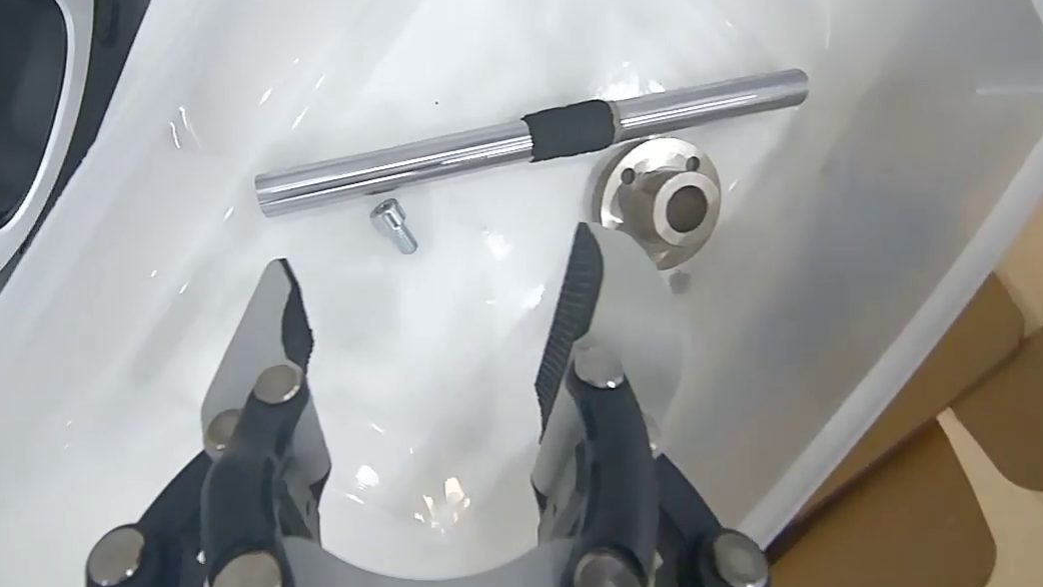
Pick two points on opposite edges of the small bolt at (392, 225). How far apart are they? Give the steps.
Physical size ~ 2.4 cm
Edges: (381, 203), (407, 254)
Apparent size = sqrt((407 - 381)**2 + (254 - 203)**2) = 57 px
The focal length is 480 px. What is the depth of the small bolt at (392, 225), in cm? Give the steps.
Depth = focal length * physical size / apparent size = 480 * 2.4 / 57 = 20.2 cm
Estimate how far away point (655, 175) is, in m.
0.191
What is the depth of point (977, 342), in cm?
12.8
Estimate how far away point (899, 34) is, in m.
0.152
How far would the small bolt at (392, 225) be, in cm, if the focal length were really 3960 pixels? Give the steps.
Depth = focal length * physical size / apparent size = 3960 * 2.4 / 57 = 166.7 cm
